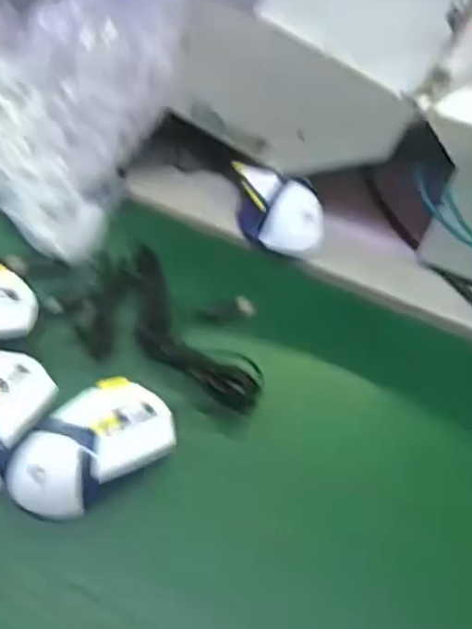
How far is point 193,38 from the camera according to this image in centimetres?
56.9

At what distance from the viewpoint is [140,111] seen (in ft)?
2.031

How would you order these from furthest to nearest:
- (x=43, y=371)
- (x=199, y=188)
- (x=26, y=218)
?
(x=199, y=188), (x=26, y=218), (x=43, y=371)

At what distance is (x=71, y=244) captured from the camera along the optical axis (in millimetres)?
594

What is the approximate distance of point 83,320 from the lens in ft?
1.764

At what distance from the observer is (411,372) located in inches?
27.96

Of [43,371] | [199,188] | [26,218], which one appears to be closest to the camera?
[43,371]

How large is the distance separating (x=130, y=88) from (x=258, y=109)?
0.119 metres

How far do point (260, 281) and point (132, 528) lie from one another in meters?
0.320

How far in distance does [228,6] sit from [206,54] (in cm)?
4.5

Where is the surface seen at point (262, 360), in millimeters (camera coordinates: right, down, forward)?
(22, 38, 555)

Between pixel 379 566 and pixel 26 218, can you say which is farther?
pixel 26 218

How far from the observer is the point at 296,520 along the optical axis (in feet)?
1.761

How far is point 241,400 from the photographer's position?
0.525 m

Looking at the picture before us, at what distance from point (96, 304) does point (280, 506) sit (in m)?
0.221

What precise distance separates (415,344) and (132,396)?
34.3 centimetres

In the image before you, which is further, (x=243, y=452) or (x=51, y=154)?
(x=51, y=154)

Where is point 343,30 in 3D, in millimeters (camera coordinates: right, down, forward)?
(114, -305, 752)

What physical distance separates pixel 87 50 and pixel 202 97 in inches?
4.46

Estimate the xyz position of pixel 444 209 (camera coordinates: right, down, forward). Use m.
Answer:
(0.167, -0.084, 0.563)

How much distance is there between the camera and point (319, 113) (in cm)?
56.8

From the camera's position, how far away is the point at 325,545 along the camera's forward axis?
53.2cm
